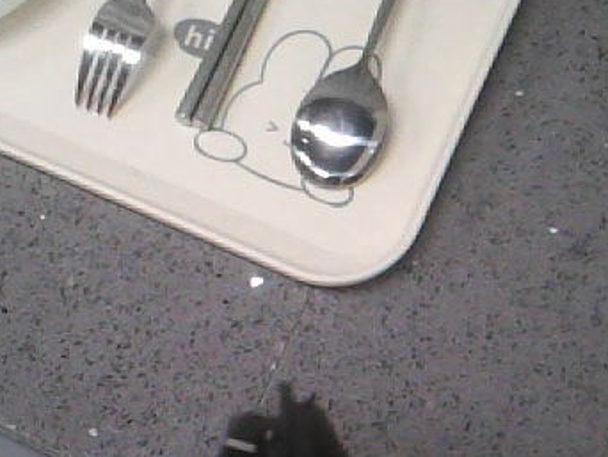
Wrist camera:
Along the camera's viewing axis, the spot at (x=489, y=214) is 336 mm out.
In this photo, of the spot at (x=196, y=57) and the spot at (x=63, y=345), the one closer to the camera is the spot at (x=63, y=345).
The distance from the camera to the spot at (x=130, y=141) is 348 mm.
As the crow flies, the spot at (x=489, y=214) to the spot at (x=548, y=267) is 29 mm.
The estimated distance from the spot at (x=130, y=141) to the spot at (x=63, y=345) is 86 mm.
From the viewpoint of this photo, the spot at (x=518, y=125) is 350 mm away.
The spot at (x=548, y=267) appears at a camera distance of 326 mm.
The Euclidean distance from the spot at (x=196, y=57) to the spot at (x=223, y=322) measures 115 mm.
